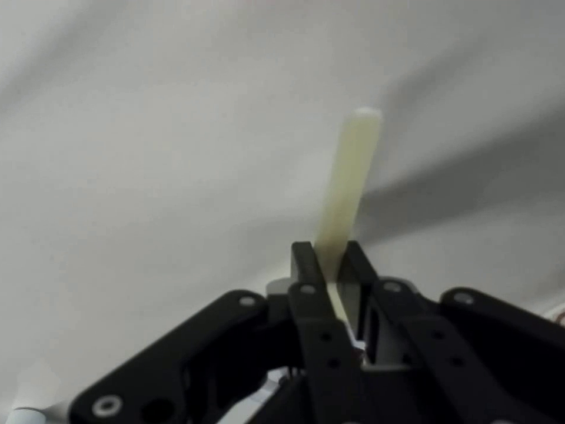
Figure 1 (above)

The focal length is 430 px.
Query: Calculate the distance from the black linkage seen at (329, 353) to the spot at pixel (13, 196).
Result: 15.7cm
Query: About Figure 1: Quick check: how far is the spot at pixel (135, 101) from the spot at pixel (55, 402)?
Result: 29.5cm
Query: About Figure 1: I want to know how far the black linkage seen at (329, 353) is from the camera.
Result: 9.2cm
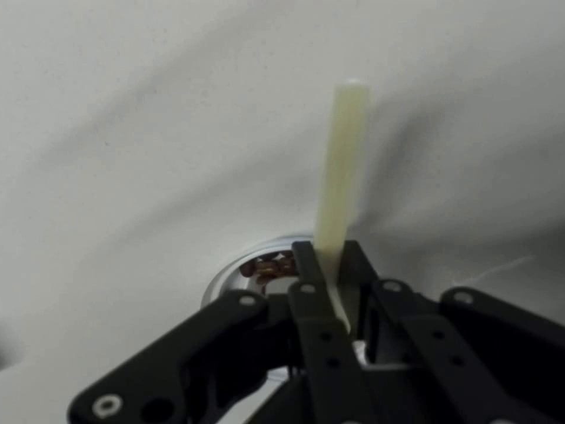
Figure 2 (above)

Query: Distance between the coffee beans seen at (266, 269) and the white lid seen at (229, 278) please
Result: 2.6cm
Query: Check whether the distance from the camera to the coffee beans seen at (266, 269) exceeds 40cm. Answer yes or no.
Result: No
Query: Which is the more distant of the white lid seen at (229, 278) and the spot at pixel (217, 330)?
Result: The white lid seen at (229, 278)
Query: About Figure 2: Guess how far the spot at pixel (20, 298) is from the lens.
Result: 23.8cm
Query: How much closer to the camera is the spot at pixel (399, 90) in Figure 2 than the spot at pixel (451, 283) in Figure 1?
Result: 8.0cm
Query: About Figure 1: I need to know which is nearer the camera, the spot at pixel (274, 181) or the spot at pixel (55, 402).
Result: The spot at pixel (274, 181)
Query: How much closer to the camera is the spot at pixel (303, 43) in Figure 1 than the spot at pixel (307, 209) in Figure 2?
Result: 5.4cm
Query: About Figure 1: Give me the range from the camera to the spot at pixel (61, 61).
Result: 13.9cm
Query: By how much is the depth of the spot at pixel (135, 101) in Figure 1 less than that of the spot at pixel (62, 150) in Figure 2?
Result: 3.2cm
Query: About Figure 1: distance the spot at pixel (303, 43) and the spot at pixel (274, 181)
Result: 6.0cm
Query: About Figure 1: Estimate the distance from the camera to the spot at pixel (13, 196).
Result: 17.8cm
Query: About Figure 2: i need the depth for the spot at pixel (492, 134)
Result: 17.4cm
